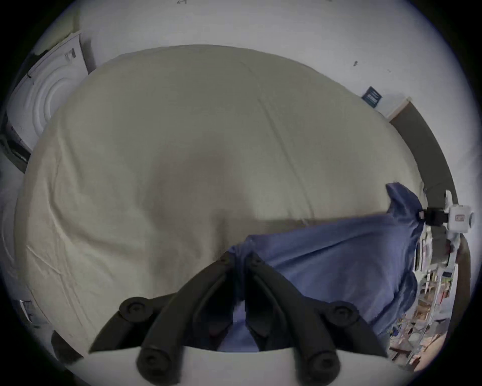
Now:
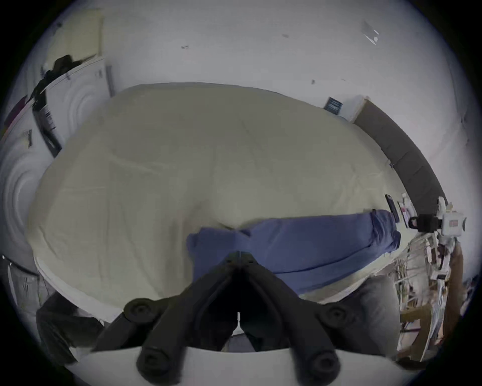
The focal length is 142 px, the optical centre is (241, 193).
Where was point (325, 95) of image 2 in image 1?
[366, 83]
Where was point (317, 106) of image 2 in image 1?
[355, 93]
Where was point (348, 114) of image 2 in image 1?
[386, 111]
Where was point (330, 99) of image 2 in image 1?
[370, 88]
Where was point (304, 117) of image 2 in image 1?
[351, 113]
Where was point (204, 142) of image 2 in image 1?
[183, 184]
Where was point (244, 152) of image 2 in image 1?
[270, 212]
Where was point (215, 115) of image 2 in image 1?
[215, 99]
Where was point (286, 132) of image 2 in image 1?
[339, 147]
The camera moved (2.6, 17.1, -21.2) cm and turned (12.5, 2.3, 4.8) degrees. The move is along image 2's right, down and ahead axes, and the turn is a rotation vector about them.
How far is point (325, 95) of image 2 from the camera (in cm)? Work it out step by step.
In image 1: (366, 83)
Lens distortion: too large to triangulate
Depth ≈ 91.2 cm
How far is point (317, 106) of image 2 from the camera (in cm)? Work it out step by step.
In image 1: (355, 93)
Lens distortion: too large to triangulate
Depth ≈ 101.0 cm
